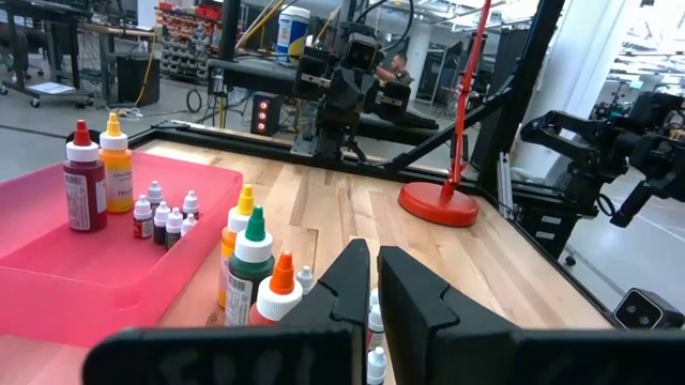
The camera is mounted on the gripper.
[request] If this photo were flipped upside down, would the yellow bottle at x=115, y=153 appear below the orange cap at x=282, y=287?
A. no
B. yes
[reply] B
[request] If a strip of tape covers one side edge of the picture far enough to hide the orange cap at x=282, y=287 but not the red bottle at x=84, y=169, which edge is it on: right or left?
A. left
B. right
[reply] B
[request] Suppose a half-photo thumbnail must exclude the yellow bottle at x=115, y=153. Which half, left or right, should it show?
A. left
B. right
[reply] B
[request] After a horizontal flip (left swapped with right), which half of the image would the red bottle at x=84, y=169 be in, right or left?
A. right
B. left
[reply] A
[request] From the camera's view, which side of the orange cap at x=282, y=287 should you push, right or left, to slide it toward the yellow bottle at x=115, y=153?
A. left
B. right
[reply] B
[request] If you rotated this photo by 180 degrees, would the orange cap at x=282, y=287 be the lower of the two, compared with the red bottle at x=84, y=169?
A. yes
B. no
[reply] B
